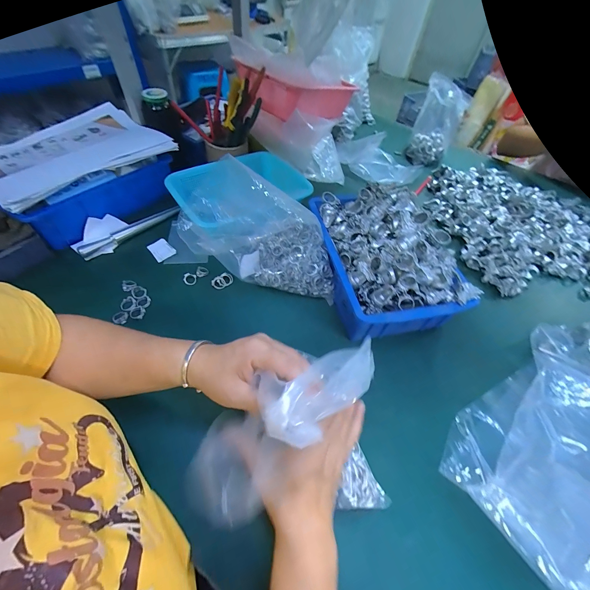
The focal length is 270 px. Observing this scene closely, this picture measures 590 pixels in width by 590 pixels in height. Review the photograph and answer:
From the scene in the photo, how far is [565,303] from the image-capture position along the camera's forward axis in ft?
1.84

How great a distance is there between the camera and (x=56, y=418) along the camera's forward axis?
0.669 feet

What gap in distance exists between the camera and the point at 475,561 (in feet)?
1.04

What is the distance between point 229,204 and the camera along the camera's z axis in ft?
1.55

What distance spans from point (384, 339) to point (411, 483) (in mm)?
199

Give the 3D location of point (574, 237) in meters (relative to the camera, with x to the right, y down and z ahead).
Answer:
(0.637, -0.131, 0.627)

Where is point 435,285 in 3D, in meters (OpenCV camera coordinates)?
(0.206, -0.014, 0.403)

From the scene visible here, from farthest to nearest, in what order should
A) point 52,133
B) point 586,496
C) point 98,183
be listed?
1. point 52,133
2. point 98,183
3. point 586,496

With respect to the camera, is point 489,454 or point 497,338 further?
point 497,338

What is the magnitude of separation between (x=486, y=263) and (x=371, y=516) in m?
0.52

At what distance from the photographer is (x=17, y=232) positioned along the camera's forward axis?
0.46 m

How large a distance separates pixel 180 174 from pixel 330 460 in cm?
60.5

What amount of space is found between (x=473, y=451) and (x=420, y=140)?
803mm

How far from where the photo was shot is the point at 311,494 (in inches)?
9.53

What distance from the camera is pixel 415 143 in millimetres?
801

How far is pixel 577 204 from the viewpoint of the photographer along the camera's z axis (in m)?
0.69

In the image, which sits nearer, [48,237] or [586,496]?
[586,496]

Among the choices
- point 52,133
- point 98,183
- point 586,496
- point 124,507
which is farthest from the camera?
point 52,133

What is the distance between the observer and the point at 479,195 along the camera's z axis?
0.68 m

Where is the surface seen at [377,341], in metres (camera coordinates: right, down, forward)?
(0.138, 0.078, 0.458)

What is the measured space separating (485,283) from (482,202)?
0.734ft

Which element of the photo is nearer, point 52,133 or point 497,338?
point 497,338

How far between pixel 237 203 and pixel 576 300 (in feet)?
2.31
